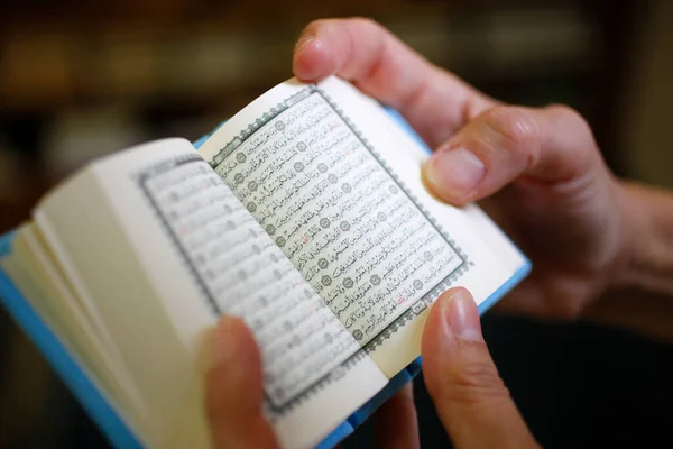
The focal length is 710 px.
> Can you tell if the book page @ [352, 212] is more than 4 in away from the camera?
yes
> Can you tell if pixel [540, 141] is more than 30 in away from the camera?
no
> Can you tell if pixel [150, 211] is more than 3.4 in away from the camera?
yes
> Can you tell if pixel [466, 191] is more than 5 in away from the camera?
yes
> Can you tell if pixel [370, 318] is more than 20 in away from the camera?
no
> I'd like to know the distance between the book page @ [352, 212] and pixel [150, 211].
about 6.4 cm
